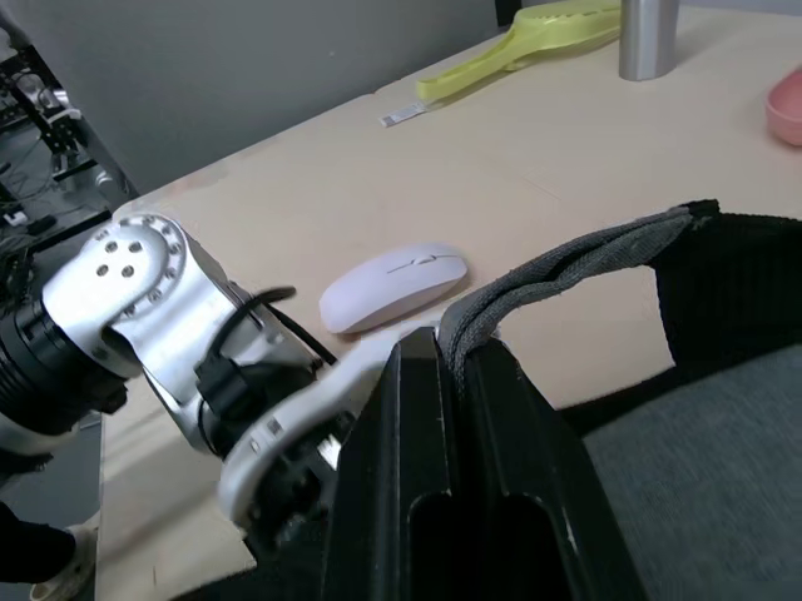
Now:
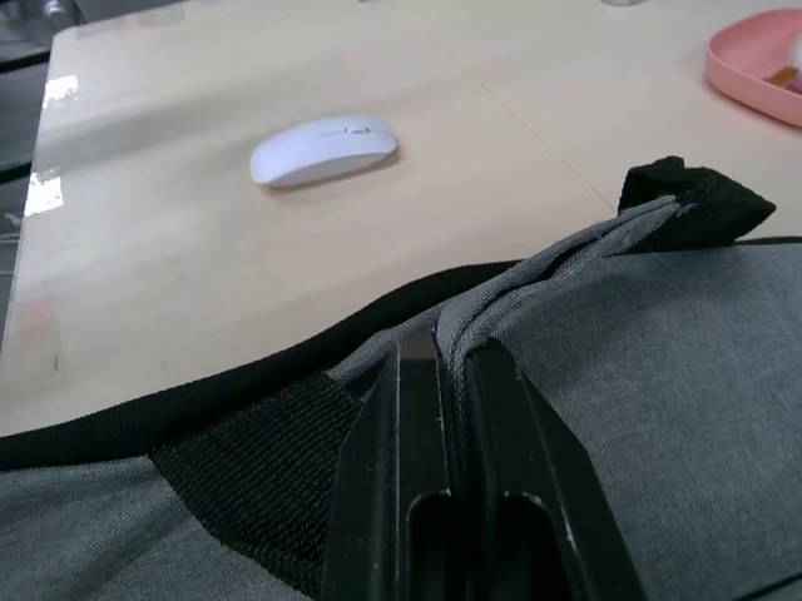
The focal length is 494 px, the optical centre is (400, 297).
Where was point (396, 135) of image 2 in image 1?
[463, 256]
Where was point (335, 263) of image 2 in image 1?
hidden
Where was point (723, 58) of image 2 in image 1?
[784, 110]
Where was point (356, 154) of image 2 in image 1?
[429, 286]
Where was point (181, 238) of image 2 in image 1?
hidden
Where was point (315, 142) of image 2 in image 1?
[383, 280]
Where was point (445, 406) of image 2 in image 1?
on the gripper
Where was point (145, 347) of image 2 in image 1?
hidden
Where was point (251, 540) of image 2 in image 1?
out of view
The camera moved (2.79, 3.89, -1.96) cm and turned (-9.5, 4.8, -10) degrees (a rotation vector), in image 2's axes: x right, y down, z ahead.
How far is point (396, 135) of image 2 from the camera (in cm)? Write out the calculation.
Match in image 1: (463, 256)
Lens distortion: small
With the camera's turn undone = (463, 256) rotated by (9.5, -4.8, 10) degrees = (436, 181)
Parallax in y = 181 − 135 = 46 px
Pixels from centre = 181 − 297 = -116 px
Depth = (focal length × move down − pixels from centre × move ahead) / parallax = (494 × 3.89 − (-116) × (-1.96)) / 46 = (1921.66 − 227.36) / 46 = 1694.3 / 46 = 36.8 cm
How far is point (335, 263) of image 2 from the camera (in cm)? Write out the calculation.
Match in image 1: hidden, so can't triangulate
Depth by eye ≈ 28.1 cm
